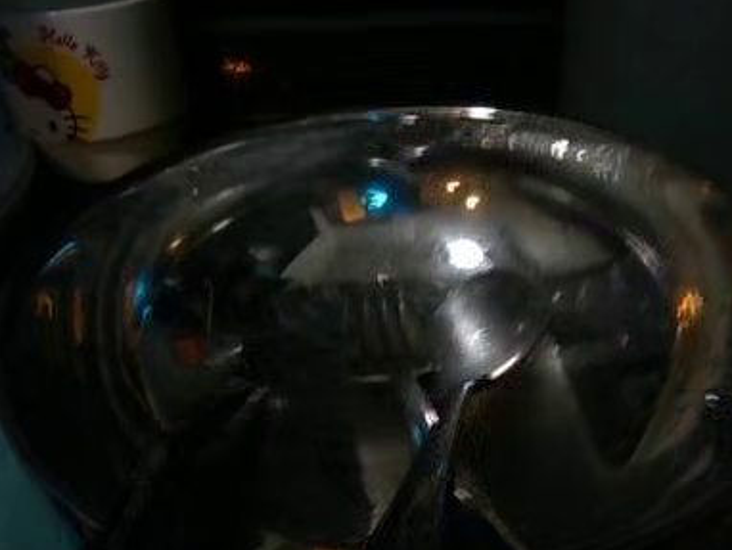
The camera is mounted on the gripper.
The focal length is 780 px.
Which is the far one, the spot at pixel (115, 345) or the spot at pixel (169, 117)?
Of the pair the spot at pixel (115, 345) and the spot at pixel (169, 117), the one farther out is the spot at pixel (169, 117).

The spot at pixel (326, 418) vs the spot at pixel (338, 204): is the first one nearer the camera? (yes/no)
yes

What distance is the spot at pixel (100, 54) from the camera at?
Along the camera's viewing axis, the spot at pixel (100, 54) is 364 mm out.

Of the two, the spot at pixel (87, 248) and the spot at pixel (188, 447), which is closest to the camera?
Looking at the spot at pixel (87, 248) and the spot at pixel (188, 447), the camera sits closer to the spot at pixel (188, 447).

